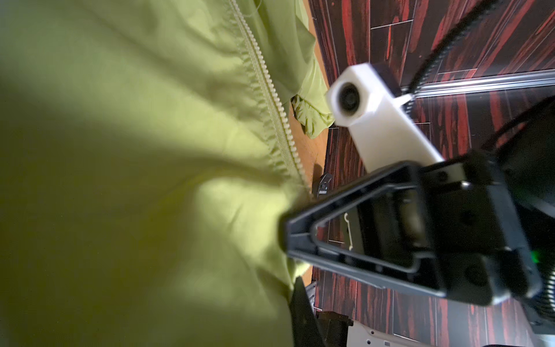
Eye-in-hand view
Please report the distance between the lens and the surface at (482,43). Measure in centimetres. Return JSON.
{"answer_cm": 57.2}
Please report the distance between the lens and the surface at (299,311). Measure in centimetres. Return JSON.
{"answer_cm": 7.3}
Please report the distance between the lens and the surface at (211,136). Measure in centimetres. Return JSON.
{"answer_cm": 7.5}
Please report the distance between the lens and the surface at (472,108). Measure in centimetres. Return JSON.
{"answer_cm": 69.6}
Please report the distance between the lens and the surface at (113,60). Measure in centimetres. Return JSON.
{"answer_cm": 5.9}
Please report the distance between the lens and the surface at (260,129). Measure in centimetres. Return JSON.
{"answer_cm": 8.8}
